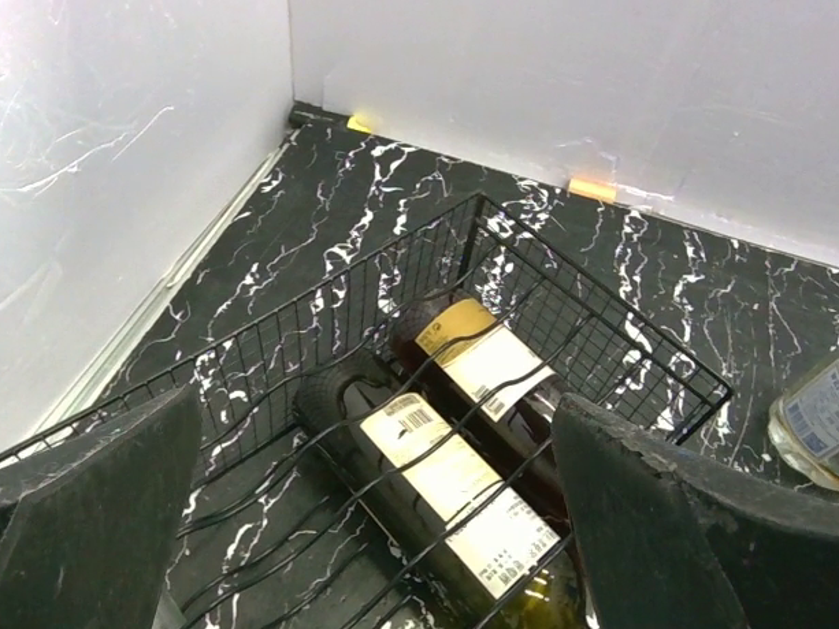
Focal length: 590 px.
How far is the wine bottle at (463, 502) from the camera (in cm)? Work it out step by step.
Physical span ≈ 6.8 cm
Edge pixels: (411, 553), (495, 472)
Span in the image = √((495 - 411)² + (553 - 472)²) = 117 px
Distance from the camera = focal length × physical span / span in the image = 590 × 6.8 / 117 = 34.3 cm
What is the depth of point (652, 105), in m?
0.573
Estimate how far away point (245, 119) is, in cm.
61.3
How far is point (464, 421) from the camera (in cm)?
38.8
